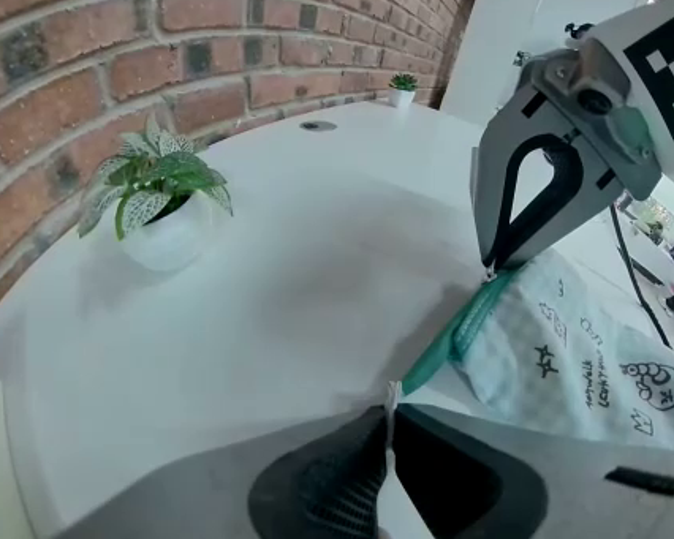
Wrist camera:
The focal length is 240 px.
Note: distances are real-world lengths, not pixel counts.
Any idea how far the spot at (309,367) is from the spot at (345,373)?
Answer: Roughly 0.019 m.
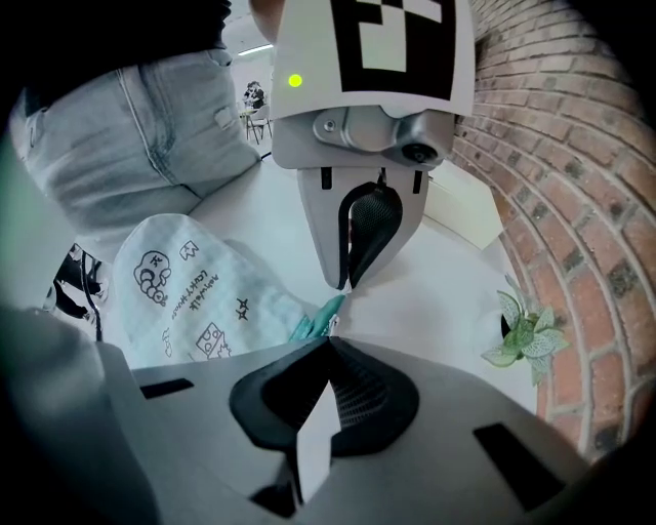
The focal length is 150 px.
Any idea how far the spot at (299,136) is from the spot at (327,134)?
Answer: Roughly 0.018 m.
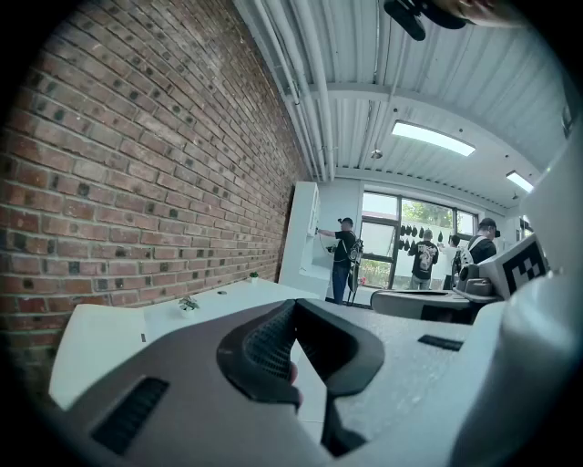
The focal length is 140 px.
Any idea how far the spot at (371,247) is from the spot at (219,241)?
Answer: Roughly 3.305 m.
